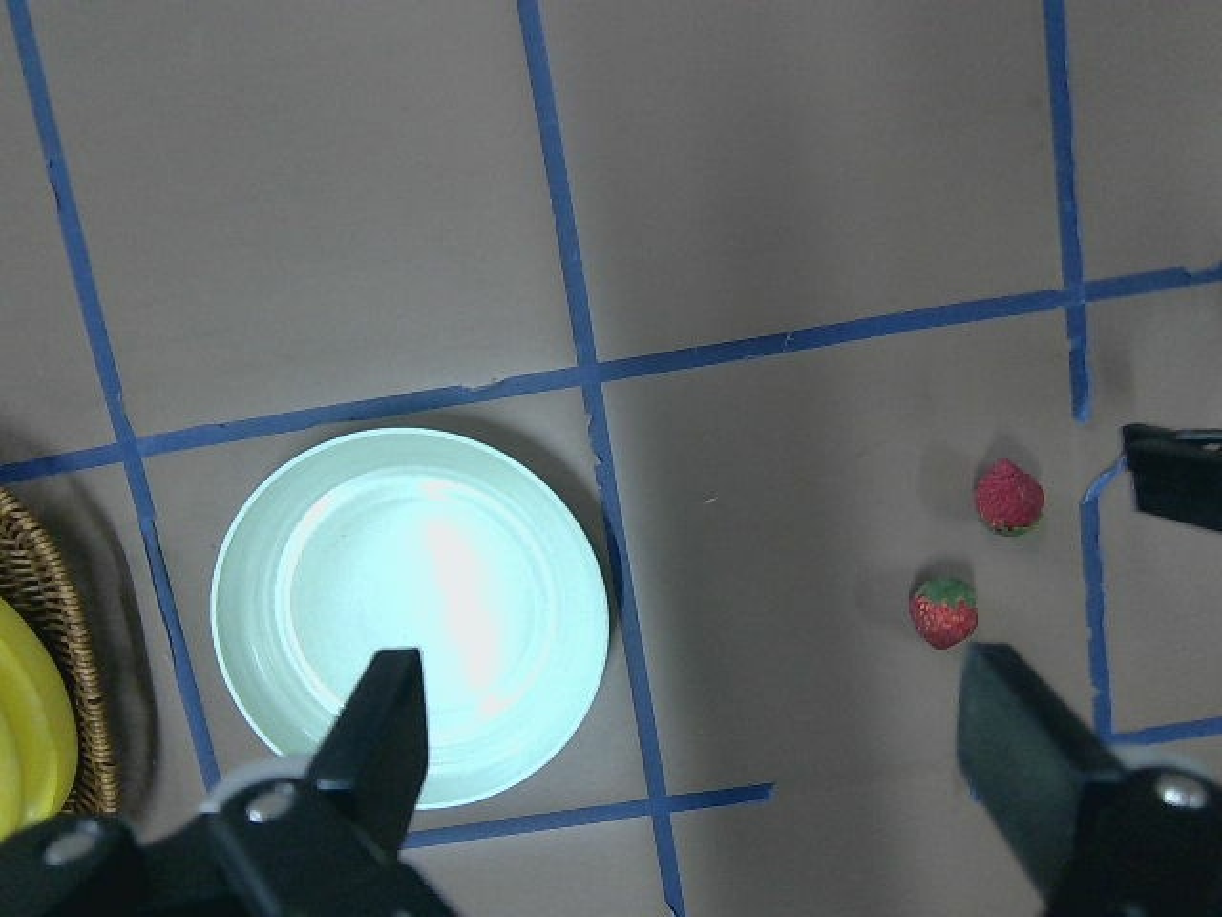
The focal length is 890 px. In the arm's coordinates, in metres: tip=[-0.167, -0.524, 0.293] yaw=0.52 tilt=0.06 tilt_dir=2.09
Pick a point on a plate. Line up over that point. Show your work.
Plate: pixel (401, 535)
Spot straight below the gripper: (662, 447)
Offset right in the picture ≈ -0.133 m
Offset up in the picture ≈ -0.044 m
Picture right, in the arm's axes = (cos(yaw), sin(yaw)) = (cos(0.52), sin(0.52)) = (0.868, 0.497)
Picture up, in the arm's axes = (-sin(yaw), cos(yaw)) = (-0.497, 0.868)
Move = offset right × picture right + offset up × picture up = -0.133 × (0.868, 0.497) + (-0.044) × (-0.497, 0.868) = (-0.094, -0.104) m
Target = tip + move = (-0.167, -0.524) + (-0.094, -0.104) = (-0.261, -0.628) m
Distance to move = √((-0.094)² + (-0.104)²) = 0.140 m
Already lined up (within 0.02 m)? 0.140 ≥ 0.02, so no
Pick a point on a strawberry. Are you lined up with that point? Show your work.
Strawberry: pixel (940, 606)
Spot straight below the gripper: (662, 447)
Offset right in the picture ≈ 0.134 m
Offset up in the picture ≈ -0.078 m
Picture right, in the arm's axes = (cos(yaw), sin(yaw)) = (cos(0.52), sin(0.52)) = (0.868, 0.497)
Picture up, in the arm's axes = (-sin(yaw), cos(yaw)) = (-0.497, 0.868)
Move = offset right × picture right + offset up × picture up = 0.134 × (0.868, 0.497) + (-0.078) × (-0.497, 0.868) = (0.155, -0.001) m
Target = tip + move = (-0.167, -0.524) + (0.155, -0.001) = (-0.012, -0.525) m
Distance to move = √(0.155² + (-0.001)²) = 0.155 m
Lined up (within 0.02 m)? 0.155 ≥ 0.02, so no
